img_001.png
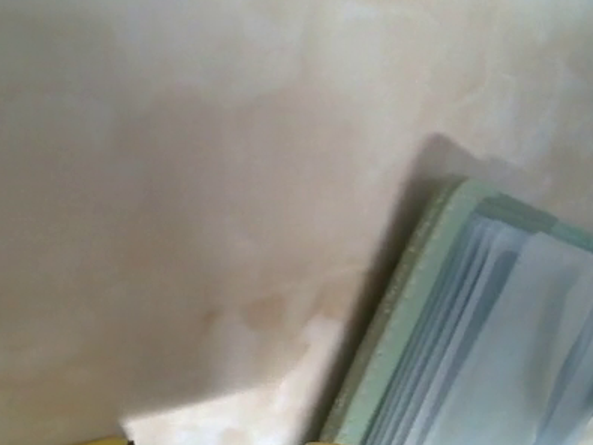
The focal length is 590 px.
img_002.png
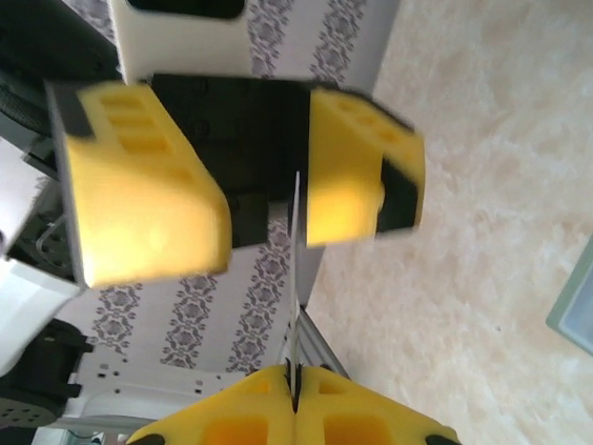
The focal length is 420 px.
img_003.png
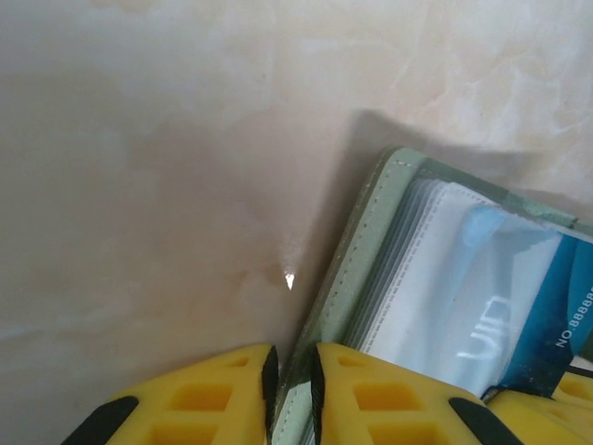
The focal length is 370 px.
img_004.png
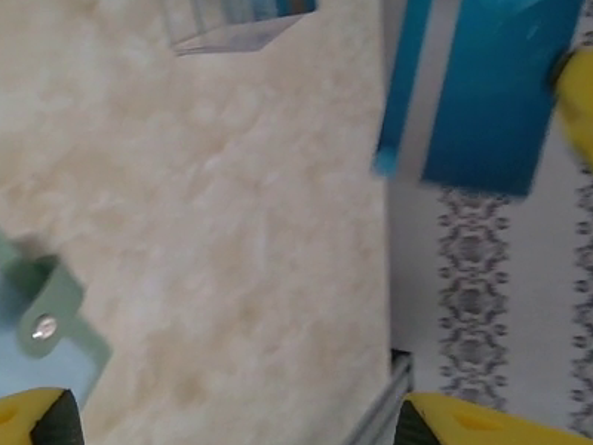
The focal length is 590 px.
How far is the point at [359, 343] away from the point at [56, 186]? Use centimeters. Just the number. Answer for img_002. 44
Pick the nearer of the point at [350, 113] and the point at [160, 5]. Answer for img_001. point at [160, 5]
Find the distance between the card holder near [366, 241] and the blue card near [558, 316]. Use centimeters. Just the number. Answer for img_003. 7
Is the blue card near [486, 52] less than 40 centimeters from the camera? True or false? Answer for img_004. True
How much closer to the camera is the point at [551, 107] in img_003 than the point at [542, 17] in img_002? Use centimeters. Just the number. 27
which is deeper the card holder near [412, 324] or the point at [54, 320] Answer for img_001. card holder near [412, 324]
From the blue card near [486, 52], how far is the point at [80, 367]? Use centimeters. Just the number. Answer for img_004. 21
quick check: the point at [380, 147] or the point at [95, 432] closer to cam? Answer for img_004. point at [380, 147]
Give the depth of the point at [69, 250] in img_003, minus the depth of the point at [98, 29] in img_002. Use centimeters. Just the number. -61
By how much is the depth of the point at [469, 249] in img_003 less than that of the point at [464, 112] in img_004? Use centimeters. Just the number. 10
